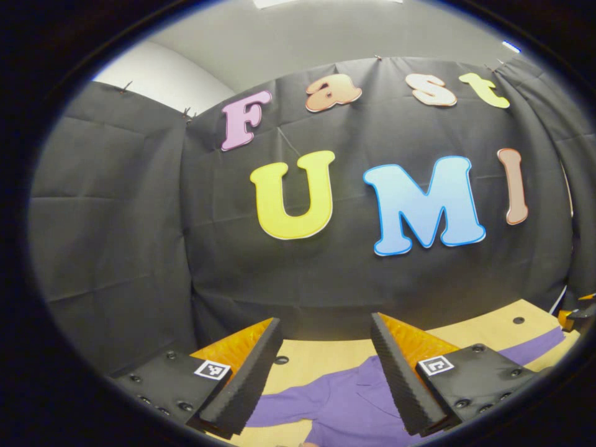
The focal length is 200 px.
What is the distance between the spot at 408,154 and the spot at 284,225, measured point to point, in centimetres? Just the number.
=> 57.7
At what distance from the camera does the spot at 284,225 appear, in centimetres? Just the number.
=> 78.4
From the camera, how far is the spot at 408,154, in centimetres? Just the number.
=> 61.6
Give the 3D distance separating the spot at 290,190 and the spot at 341,223. Use centimetres. Just the number.
=> 26.4
I want the one farther from the camera, the spot at 231,286 or the spot at 341,223.
=> spot at 231,286
